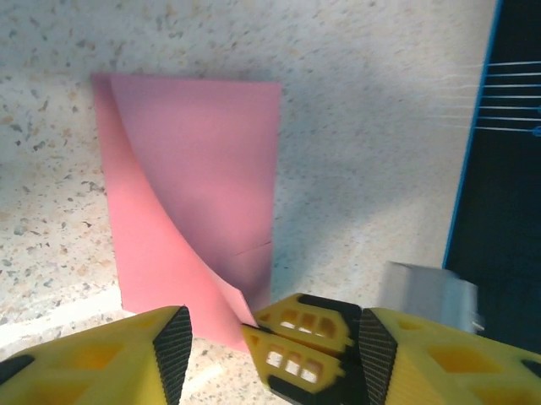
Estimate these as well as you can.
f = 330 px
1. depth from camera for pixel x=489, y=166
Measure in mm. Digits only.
603
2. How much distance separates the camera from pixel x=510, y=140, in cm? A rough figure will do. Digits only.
58
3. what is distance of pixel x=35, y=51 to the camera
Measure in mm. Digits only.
106
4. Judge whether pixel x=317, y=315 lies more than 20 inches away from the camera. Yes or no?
no
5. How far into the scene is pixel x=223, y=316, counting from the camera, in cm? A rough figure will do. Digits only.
20
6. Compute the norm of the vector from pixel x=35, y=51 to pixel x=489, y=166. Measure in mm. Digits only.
692
